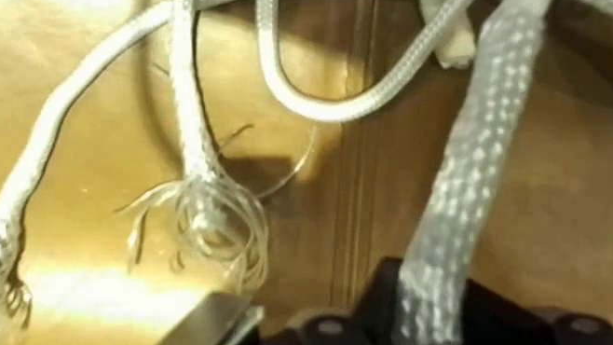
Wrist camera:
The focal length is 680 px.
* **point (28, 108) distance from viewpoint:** 223 millimeters
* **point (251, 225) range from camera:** 226 millimeters
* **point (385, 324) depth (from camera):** 125 millimeters
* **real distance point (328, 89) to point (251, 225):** 51 millimeters
